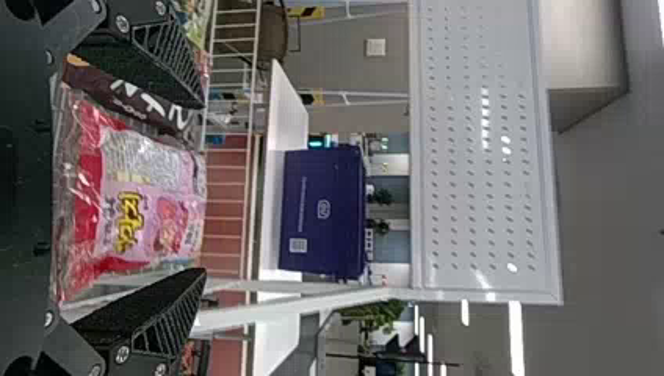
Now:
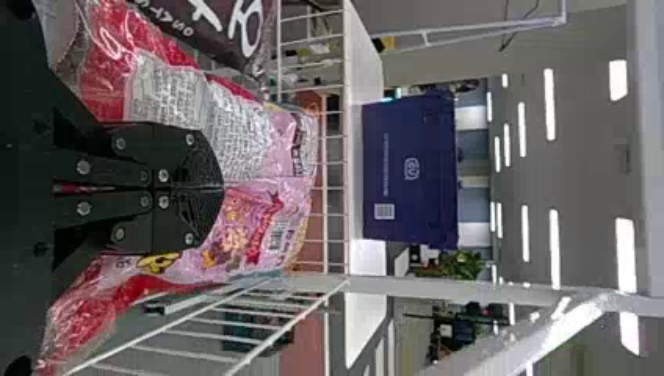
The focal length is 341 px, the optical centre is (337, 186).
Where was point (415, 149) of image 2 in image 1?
[327, 192]
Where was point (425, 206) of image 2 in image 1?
[333, 241]
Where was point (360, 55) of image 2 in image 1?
[285, 109]
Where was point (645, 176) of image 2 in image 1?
[412, 218]
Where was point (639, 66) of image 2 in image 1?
[411, 157]
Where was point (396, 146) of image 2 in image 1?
[311, 188]
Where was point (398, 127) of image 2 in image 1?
[314, 173]
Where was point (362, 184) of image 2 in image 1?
[280, 220]
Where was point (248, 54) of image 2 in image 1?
[181, 127]
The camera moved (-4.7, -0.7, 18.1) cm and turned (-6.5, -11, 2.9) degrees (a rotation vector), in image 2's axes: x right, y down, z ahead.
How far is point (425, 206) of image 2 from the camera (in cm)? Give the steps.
Same point in image 1: (333, 241)
Lens distortion: small
Corrected for the turn = (333, 241) rotated by (6.5, 11, -2.9) degrees = (401, 201)
Parallax in x = 401 - 425 = -24 px
Pixels from centre = 401 - 337 = 64 px
Depth = (focal length * move right - pixels from centre * move ahead) / parallax = (341 * (-4.7) - 64 * 18.1) / (-24) = (-1602.7 - 1158.4) / (-24) = -2761.1 / (-24) = 115.0 cm
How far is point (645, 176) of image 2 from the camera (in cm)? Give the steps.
Same point in image 1: (412, 218)
Lens distortion: small
Corrected for the turn = (412, 218) rotated by (6.5, 11, -2.9) degrees = (485, 174)
Parallax in x = 485 - 645 = -160 px
Pixels from centre = 485 - 337 = 148 px
Depth = (focal length * move right - pixels from centre * move ahead) / parallax = (341 * (-4.7) - 148 * 18.1) / (-160) = (-1602.7 - 2678.8) / (-160) = -4281.5 / (-160) = 26.8 cm
